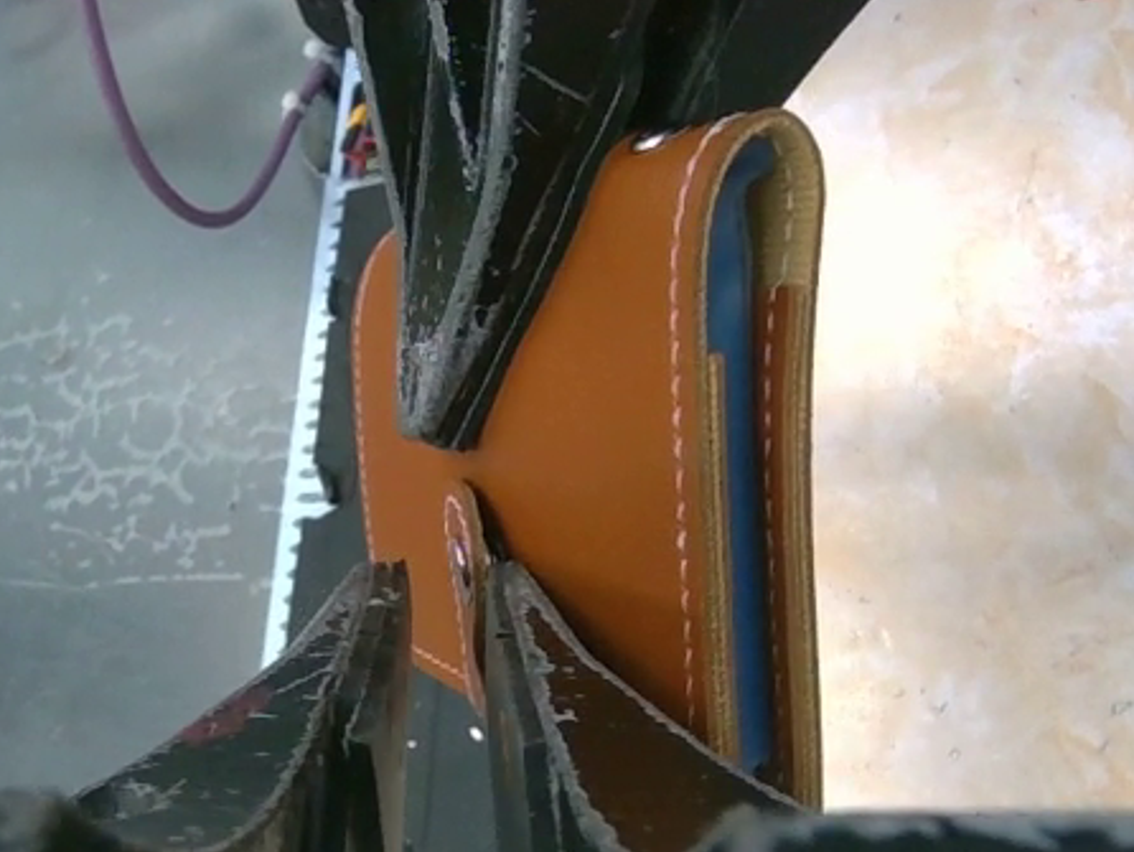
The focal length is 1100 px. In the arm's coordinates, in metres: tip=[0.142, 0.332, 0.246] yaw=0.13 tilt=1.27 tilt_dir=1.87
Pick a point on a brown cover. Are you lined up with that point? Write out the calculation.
Brown cover: at (591, 469)
Spot straight below the gripper: (458, 596)
Error right in the picture ≈ 0.032 m
Error up in the picture ≈ 0.005 m
Picture right, in the arm's axes = (cos(yaw), sin(yaw)) = (cos(0.13), sin(0.13)) = (0.992, 0.130)
Picture up, in the arm's axes = (-sin(yaw), cos(yaw)) = (-0.130, 0.992)
Move = error right · picture right + error up · picture up = 0.032 · (0.992, 0.130) + 0.005 · (-0.130, 0.992) = (0.031, 0.009) m
Target = tip + move = (0.142, 0.332) + (0.031, 0.009) = (0.173, 0.341) m
Length of the move = √(0.031² + 0.009²) = 0.032 m
Lined up (within 0.02 m)? 0.032 ≥ 0.02, so no
